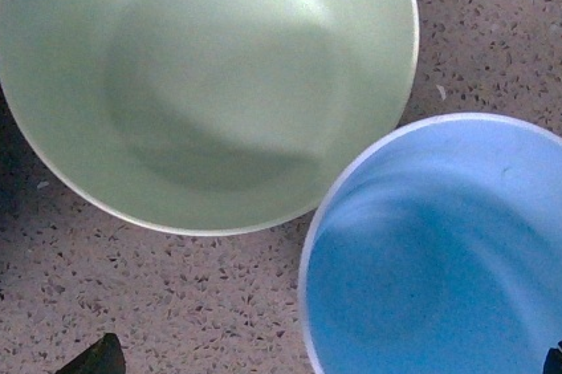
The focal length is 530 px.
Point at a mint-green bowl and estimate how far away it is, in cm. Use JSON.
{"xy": [199, 68], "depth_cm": 18.9}
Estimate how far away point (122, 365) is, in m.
0.102
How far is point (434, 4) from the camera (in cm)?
20.4
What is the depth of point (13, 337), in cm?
18.2
